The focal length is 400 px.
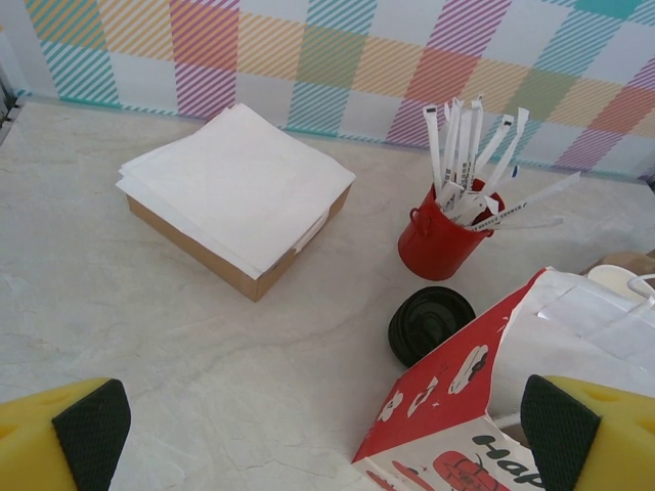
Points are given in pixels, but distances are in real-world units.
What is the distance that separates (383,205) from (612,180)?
0.509m

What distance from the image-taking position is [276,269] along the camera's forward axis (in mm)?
459

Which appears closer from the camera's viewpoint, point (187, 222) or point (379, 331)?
point (187, 222)

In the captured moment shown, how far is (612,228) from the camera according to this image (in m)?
0.696

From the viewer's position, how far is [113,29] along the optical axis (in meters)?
0.529

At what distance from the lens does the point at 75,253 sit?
46.2 centimetres

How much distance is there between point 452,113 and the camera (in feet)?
1.426

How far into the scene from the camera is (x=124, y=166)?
0.462 meters

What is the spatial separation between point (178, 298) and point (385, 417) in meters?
0.259

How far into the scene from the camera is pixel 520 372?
34.0 cm

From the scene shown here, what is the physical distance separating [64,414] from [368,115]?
65.6 centimetres

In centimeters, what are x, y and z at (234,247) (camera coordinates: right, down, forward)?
(-9.4, 0.0, 43.7)

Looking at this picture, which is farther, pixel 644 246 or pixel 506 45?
pixel 644 246

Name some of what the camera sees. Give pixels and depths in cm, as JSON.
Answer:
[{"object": "red-and-white paper bag", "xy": [481, 393], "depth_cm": 20.6}, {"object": "round black lid", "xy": [430, 322], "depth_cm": 45.6}]

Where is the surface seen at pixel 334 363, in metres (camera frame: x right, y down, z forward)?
(0.014, 0.132, 0.455)

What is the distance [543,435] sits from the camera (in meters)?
0.085

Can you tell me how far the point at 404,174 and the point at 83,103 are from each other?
0.518 meters
